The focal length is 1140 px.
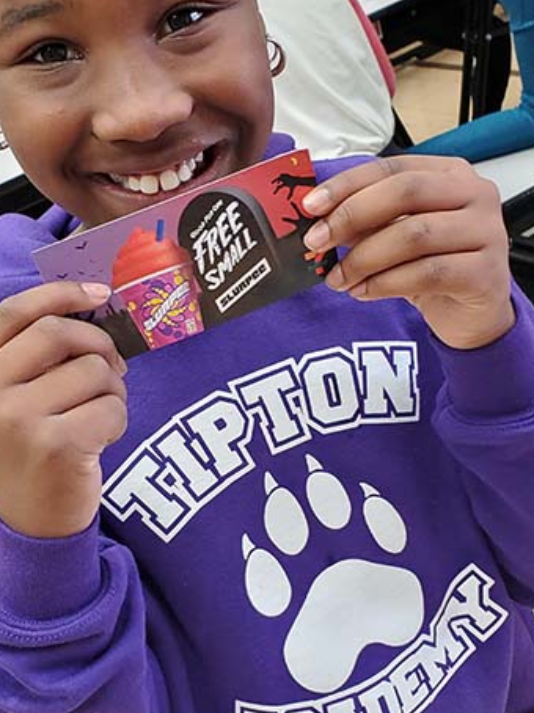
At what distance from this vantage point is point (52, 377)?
625mm

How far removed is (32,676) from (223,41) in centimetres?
39

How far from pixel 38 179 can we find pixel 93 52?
0.29ft

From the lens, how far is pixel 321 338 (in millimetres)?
809

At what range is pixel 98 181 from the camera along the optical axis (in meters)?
0.69

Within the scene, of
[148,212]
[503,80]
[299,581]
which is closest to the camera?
[148,212]

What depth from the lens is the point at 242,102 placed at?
0.69 m

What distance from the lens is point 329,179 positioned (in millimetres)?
679

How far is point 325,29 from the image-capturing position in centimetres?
254

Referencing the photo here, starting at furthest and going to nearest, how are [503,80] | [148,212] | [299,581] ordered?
[503,80] > [299,581] > [148,212]

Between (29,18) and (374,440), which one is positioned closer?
(29,18)

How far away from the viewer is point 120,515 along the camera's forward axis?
0.75 metres

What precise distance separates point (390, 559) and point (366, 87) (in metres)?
2.00

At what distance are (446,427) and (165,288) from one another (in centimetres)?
22

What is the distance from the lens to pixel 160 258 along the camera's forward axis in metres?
0.65

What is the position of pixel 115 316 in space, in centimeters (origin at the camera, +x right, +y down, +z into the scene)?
(-9, -2, 66)

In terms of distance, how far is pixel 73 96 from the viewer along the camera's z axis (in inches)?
25.9

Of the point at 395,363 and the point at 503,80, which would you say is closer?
the point at 395,363

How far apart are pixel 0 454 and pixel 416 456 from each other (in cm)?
32

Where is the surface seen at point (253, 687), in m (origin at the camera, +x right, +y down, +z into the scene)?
(-0.01, 0.22, 0.76)

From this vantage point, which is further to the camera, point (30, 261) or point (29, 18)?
point (30, 261)

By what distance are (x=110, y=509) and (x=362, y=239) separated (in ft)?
0.81

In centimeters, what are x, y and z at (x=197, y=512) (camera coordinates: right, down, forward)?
(-5, 11, 76)
